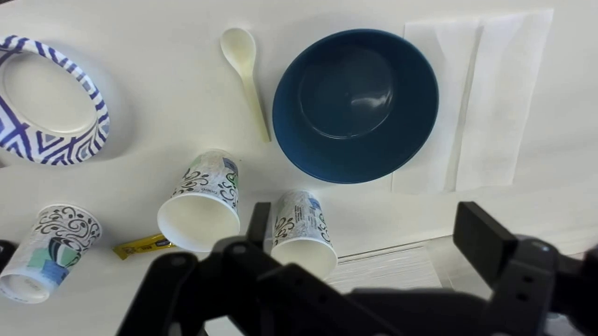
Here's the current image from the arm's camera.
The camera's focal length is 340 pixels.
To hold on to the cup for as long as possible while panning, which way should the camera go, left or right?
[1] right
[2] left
[2] left
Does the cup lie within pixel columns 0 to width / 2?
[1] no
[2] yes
[2] yes
